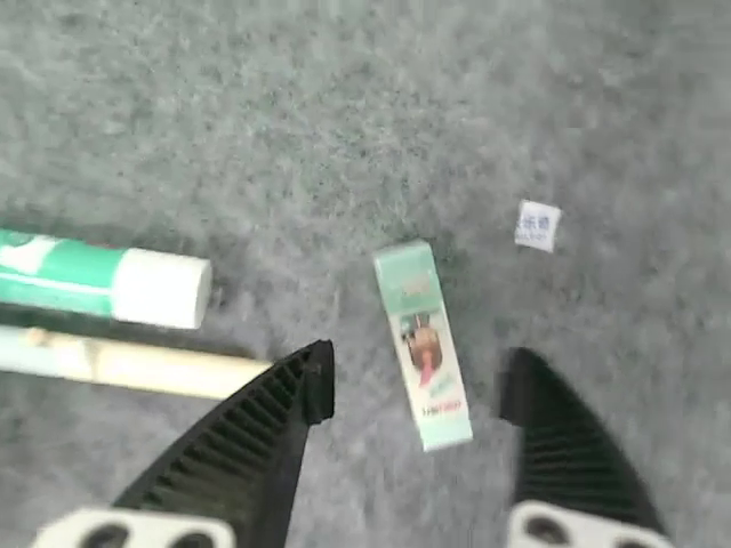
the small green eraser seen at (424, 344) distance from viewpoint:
16.0 centimetres
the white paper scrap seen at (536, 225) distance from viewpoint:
16.6 centimetres
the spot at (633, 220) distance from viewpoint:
16.8 centimetres
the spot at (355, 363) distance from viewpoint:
17.0 centimetres
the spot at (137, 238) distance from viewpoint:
15.9 centimetres
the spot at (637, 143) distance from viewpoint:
16.4 centimetres
